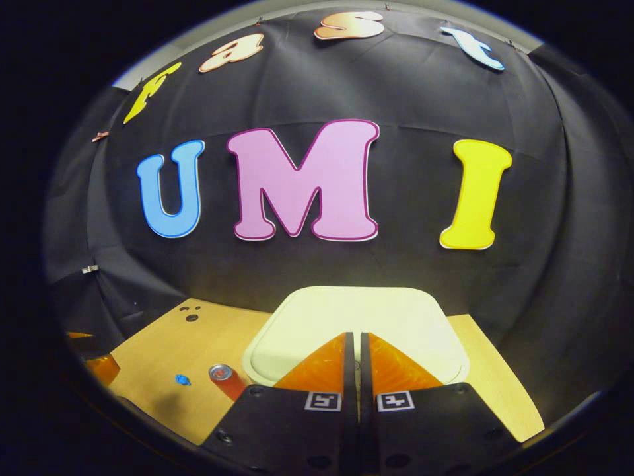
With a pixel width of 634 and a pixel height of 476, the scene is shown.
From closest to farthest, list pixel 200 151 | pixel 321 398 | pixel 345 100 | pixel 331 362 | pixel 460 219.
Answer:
pixel 321 398
pixel 331 362
pixel 345 100
pixel 460 219
pixel 200 151

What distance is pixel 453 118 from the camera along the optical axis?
1.048ft

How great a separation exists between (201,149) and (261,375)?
0.56 meters

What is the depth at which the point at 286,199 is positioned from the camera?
0.47 meters

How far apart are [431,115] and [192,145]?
590mm

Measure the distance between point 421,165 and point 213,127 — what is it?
1.695 feet

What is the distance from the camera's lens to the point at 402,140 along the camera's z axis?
0.37 meters

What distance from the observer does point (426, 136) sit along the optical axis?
0.35 m

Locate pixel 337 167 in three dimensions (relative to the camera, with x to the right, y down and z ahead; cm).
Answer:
(3.8, -16.5, 41.6)

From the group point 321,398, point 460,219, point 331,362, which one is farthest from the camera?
point 460,219

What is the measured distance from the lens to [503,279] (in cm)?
42.3

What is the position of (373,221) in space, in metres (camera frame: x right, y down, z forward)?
(0.121, -0.042, 0.446)

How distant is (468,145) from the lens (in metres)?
0.33

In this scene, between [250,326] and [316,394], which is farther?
[250,326]

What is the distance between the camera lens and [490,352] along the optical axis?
0.35 m

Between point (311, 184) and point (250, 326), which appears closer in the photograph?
point (311, 184)

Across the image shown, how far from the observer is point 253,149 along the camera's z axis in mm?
434

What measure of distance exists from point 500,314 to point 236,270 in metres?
0.87

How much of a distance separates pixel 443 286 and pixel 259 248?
499mm

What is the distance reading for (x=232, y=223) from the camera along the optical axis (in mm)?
519

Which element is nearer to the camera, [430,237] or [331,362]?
[331,362]

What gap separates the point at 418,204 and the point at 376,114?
24.1cm

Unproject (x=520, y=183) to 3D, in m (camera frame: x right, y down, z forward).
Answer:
(0.481, -0.164, 0.321)
